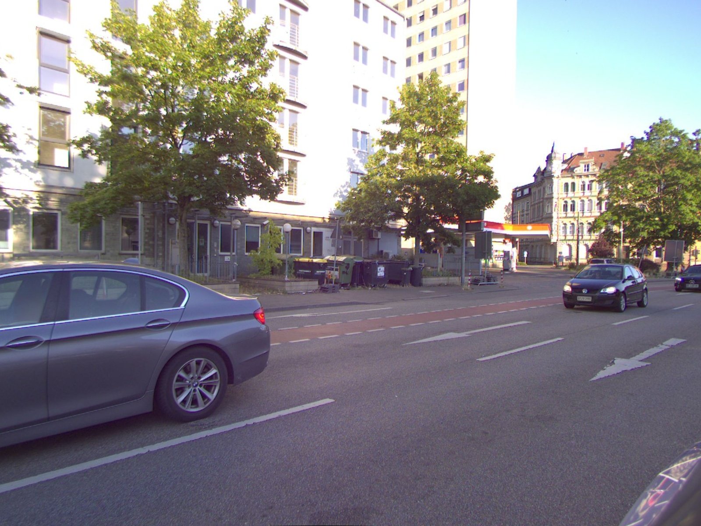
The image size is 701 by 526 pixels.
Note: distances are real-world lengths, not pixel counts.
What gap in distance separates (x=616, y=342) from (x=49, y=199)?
18.8 meters

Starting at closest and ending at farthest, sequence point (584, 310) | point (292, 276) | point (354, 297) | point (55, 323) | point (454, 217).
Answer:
point (55, 323) → point (584, 310) → point (354, 297) → point (292, 276) → point (454, 217)

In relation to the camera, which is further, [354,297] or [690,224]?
[690,224]

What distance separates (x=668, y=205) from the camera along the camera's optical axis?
51248 mm

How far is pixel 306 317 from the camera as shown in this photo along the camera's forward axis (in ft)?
37.3

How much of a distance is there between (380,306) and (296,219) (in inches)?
430

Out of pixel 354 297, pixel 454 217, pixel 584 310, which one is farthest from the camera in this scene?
pixel 454 217

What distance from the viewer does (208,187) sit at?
46.2ft

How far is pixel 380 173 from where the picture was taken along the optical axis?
2538 cm

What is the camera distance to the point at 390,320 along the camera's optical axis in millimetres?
10882

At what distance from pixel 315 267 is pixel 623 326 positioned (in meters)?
11.7

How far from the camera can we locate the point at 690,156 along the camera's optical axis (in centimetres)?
5291

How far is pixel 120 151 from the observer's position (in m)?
13.4

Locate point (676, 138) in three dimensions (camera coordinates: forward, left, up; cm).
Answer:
(5047, -3608, 1330)

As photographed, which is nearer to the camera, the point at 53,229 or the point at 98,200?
the point at 98,200

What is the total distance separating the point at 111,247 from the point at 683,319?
19820 millimetres

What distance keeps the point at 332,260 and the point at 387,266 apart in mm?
2753

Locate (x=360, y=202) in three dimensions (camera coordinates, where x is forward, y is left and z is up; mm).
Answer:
(22927, -501, 3059)

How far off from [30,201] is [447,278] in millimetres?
19950

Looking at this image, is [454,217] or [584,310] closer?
[584,310]

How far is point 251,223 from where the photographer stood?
23.2 meters

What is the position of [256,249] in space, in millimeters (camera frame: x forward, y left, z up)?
(19671, 4313, 601)

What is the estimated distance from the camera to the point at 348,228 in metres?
24.0
